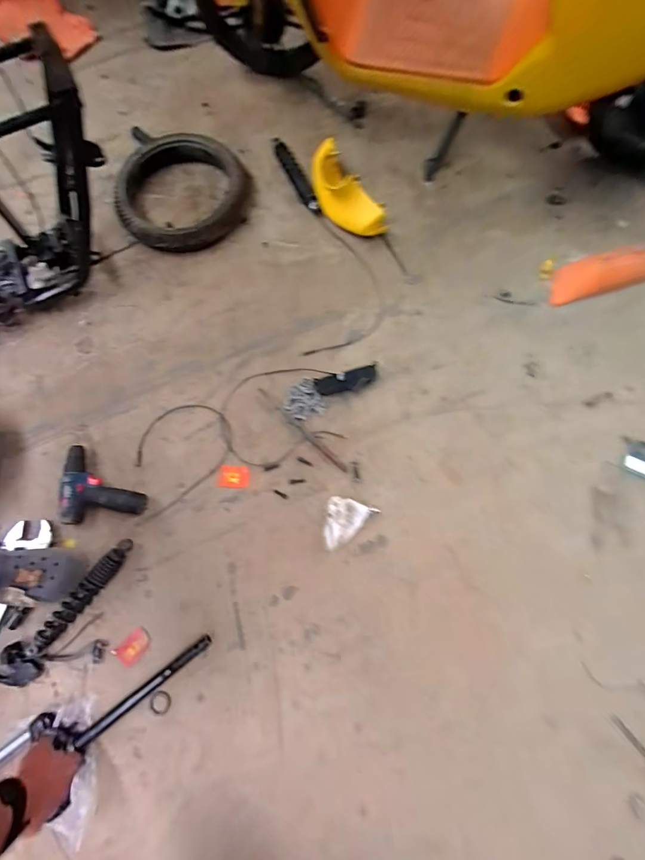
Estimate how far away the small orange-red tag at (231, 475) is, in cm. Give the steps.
Edge pixels: (217, 477), (250, 477)
Real span ~ 7.7 cm
Apparent span = 250 - 217 = 33 px
Focal length ~ 380 px
Depth = focal length * real span / apparent span = 380 * 7.7 / 33 = 88.7 cm
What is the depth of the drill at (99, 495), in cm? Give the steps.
Edge pixels: (58, 498), (148, 499)
Real span ~ 20.6 cm
Apparent span = sqrt((148 - 58)**2 + (499 - 498)**2) = 90 px
Depth = focal length * real span / apparent span = 380 * 20.6 / 90 = 87.0 cm
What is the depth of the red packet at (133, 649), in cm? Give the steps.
Edge pixels: (118, 661), (148, 633)
Real span ~ 8.9 cm
Apparent span = sqrt((148 - 118)**2 + (661 - 633)**2) = 41 px
Depth = focal length * real span / apparent span = 380 * 8.9 / 41 = 82.5 cm
